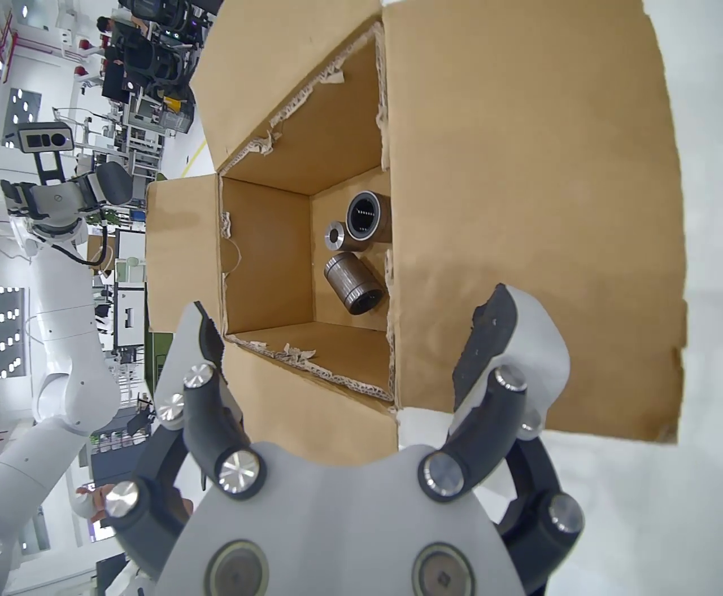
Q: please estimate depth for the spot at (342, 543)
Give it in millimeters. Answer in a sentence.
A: The camera sees the spot at (342, 543) at a depth of 48 millimeters.
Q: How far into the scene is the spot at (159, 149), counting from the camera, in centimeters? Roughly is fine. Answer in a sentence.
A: The z-distance from the camera to the spot at (159, 149) is 417 centimeters.
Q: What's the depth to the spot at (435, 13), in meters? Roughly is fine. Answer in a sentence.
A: Along the camera's viewing axis, the spot at (435, 13) is 0.13 meters out.
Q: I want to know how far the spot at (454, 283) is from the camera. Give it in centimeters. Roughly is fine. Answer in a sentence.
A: The z-distance from the camera to the spot at (454, 283) is 13 centimeters.
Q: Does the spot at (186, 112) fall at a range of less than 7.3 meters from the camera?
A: yes
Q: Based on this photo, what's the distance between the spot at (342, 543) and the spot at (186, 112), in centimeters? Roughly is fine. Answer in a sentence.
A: Measured point to point, the spot at (342, 543) and the spot at (186, 112) are 450 centimeters apart.
